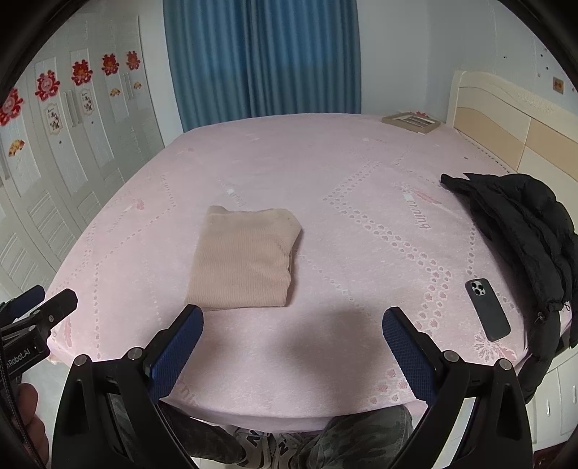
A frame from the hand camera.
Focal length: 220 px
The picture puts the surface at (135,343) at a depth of 12.6 inches.
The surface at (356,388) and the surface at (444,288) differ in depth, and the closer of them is the surface at (356,388).
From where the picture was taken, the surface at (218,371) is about 11.5 inches away.
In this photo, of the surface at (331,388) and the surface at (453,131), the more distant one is the surface at (453,131).
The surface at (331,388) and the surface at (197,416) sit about 9.6 inches from each other.
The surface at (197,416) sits 11.0 inches from the camera.
